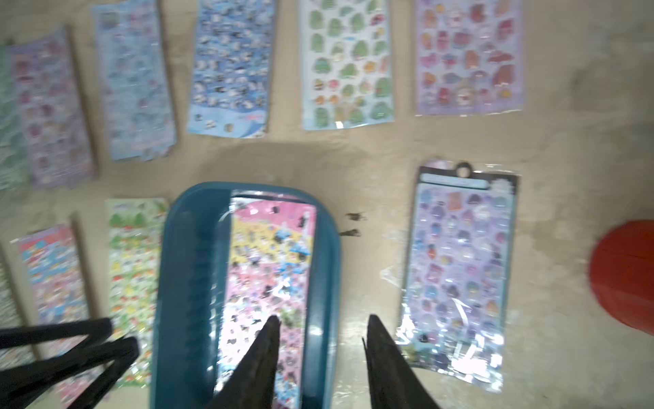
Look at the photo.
Of pixel (149, 177) and pixel (370, 184), which one is farther from the camera?
Pixel (149, 177).

Estimate depth: pixel (559, 375).
Roughly 0.217 metres.

From the camera's viewpoint, is pixel (580, 278) closer in than pixel (157, 35)? Yes or no?
Yes.

How far apart are pixel (149, 177) and pixel (580, 278) in real space, point to point?
Roughly 0.481 metres.

please estimate depth for pixel (223, 81)
Roughly 0.275 metres.

Report the depth value at pixel (192, 175).
Roughly 0.283 metres.

